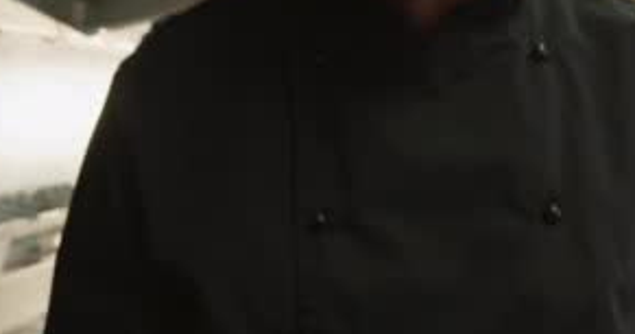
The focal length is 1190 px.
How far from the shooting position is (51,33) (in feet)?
10.8

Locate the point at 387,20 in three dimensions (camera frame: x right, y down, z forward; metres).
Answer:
(0.07, -0.15, 1.21)

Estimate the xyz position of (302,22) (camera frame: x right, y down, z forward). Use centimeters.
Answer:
(-2, -15, 124)

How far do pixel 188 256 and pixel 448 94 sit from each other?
31 cm

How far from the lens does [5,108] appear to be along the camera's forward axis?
10.6 feet

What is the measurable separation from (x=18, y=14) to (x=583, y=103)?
83.3 inches

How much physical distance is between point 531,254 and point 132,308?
40cm

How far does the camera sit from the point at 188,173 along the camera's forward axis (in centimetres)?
120

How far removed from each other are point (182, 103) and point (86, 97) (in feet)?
9.06

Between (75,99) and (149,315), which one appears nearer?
(149,315)

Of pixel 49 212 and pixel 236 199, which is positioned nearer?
pixel 236 199

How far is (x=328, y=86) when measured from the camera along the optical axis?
1.23 m

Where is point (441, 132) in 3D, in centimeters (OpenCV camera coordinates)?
(13, -4, 120)

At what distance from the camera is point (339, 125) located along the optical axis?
3.99ft

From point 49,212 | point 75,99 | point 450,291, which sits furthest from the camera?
point 75,99

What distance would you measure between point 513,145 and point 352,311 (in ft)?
0.78

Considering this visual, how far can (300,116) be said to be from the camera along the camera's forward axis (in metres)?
1.22

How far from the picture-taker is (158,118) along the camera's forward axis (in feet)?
3.99

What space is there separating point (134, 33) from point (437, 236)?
3186 millimetres

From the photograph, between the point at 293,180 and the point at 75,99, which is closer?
the point at 293,180

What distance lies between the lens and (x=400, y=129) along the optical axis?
1205 mm

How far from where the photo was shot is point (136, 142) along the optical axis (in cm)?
120

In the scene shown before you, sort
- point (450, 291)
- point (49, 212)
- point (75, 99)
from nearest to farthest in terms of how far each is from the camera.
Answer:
1. point (450, 291)
2. point (49, 212)
3. point (75, 99)
